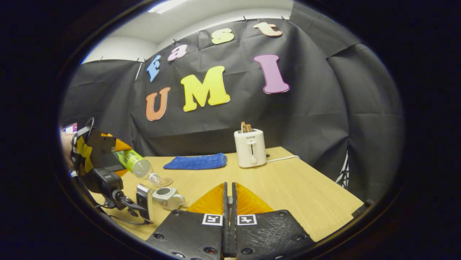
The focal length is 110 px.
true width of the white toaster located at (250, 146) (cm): 12.0
